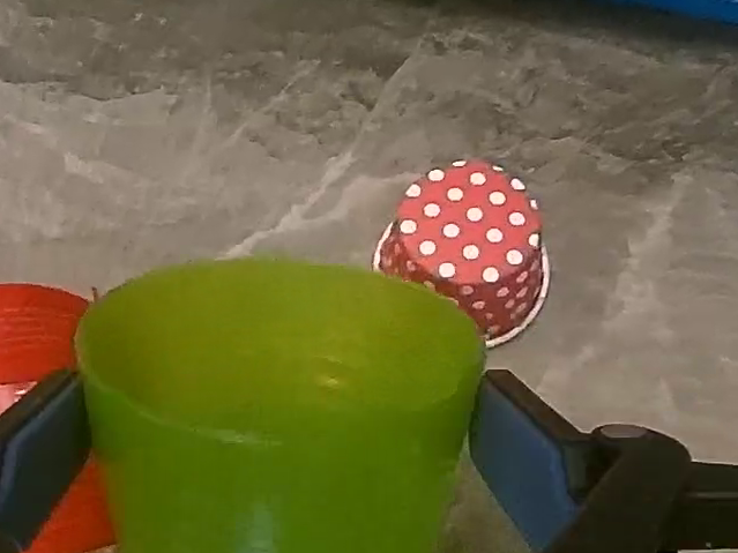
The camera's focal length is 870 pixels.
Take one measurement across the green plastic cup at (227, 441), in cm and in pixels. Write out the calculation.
Real span ~ 5.3 cm
Endpoints: (94, 441), (463, 441)
Apparent span = 463 - 94 = 369 px
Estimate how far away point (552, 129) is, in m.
0.263
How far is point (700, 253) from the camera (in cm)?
23.3
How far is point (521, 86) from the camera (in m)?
0.274
